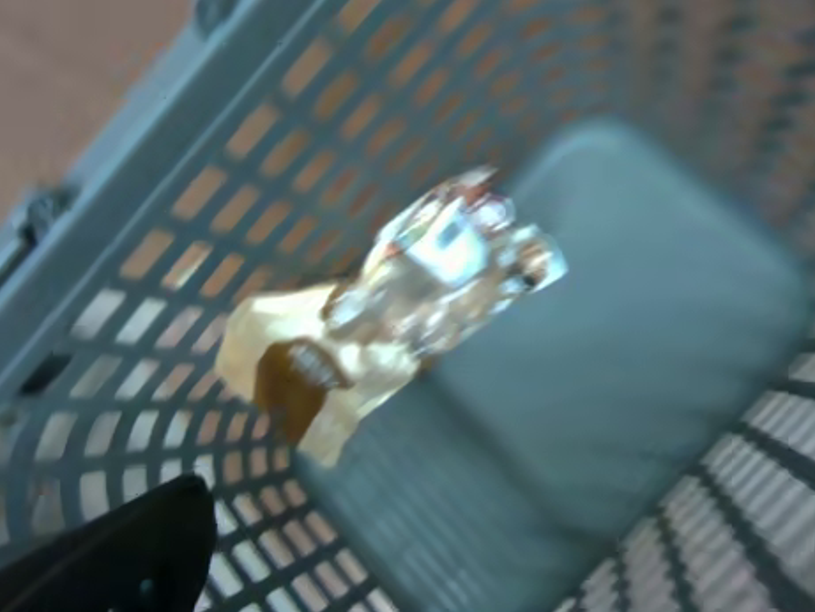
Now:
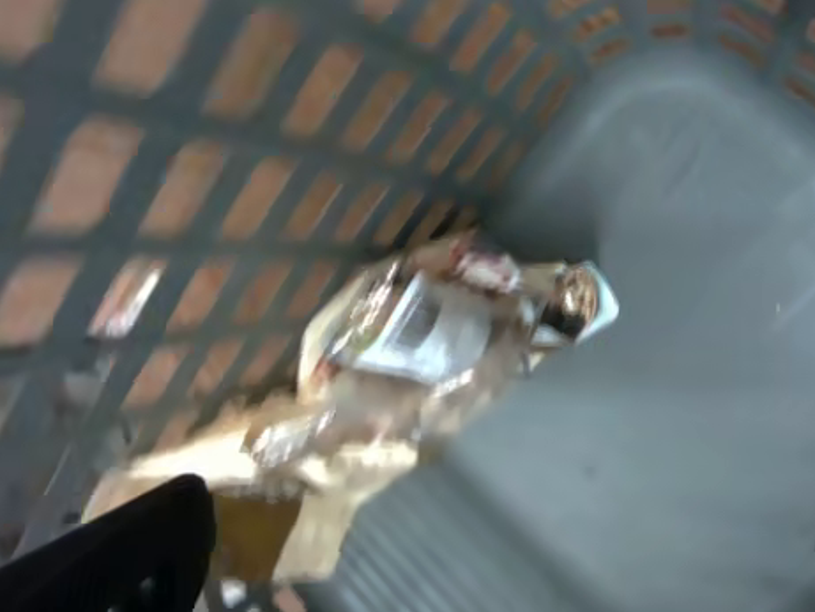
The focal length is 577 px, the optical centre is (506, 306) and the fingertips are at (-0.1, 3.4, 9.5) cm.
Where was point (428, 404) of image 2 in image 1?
[436, 314]
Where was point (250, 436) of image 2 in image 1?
[333, 294]
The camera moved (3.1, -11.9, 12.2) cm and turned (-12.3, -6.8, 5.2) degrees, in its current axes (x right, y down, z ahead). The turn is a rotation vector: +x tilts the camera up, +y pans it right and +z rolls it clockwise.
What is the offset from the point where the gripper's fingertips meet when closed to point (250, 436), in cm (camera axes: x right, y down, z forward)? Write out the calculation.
Same point in image 1: (333, 294)
Lens distortion: small
Corrected for the turn = (333, 294) rotated by (12.3, 6.8, -5.2) degrees = (396, 183)
Disparity in y = 183 − 436 = -253 px
Pixels from centre = 183 − 306 = -123 px
Depth = (focal length × move down − pixels from centre × move ahead) / disparity = (577 × (-11.9) − (-123) × 12.2) / (-253) = (-6866.3 − (-1500.6)) / (-253) = -5365.7 / (-253) = 21.2 cm
Right of the camera = (x − centre x) × depth / focal length = (250 − 506) × 21.2 / 577 = -9.4 cm
Down from the camera = (y − centre y) × depth / focal length = (436 − 306) × 21.2 / 577 = 4.8 cm
Offset = (right, down, depth) − fingertips = (-9.4, 4.8, 21.2) − (-0.1, 3.4, 9.5) = (-9.3, 1.4, 11.7) cm
Is that point where the fingertips would close? no
